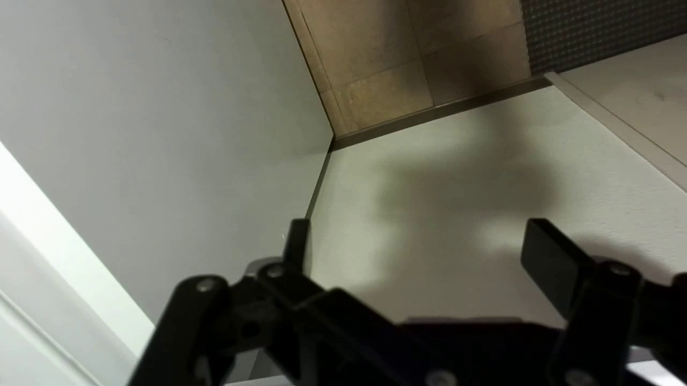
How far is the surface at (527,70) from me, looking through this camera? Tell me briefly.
About 1.430 metres from the camera.
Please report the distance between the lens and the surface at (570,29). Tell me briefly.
1.349 metres.
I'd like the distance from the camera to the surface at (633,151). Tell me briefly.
It's about 0.907 metres away.
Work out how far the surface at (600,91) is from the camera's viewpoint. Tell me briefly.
Approximately 1.193 metres.
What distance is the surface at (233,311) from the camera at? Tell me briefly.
It's roughly 0.109 metres from the lens.
